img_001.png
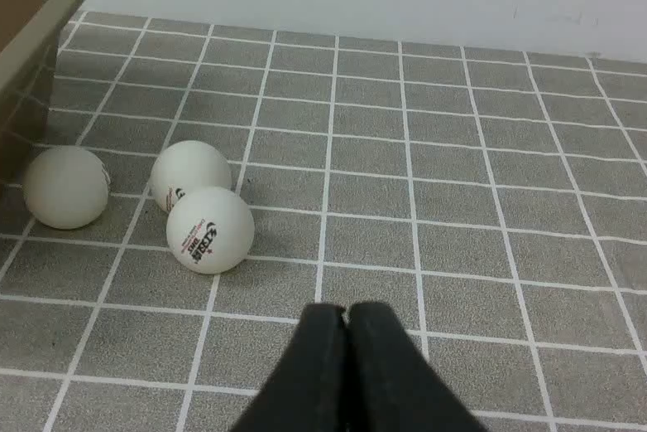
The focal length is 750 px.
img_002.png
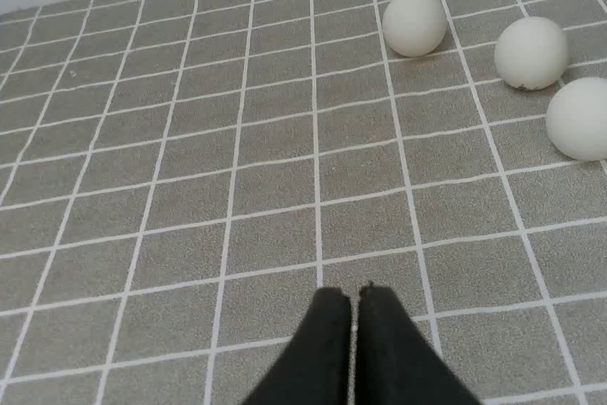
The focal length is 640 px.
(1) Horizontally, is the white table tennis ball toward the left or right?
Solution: Right.
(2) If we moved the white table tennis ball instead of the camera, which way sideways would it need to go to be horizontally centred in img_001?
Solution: Right.
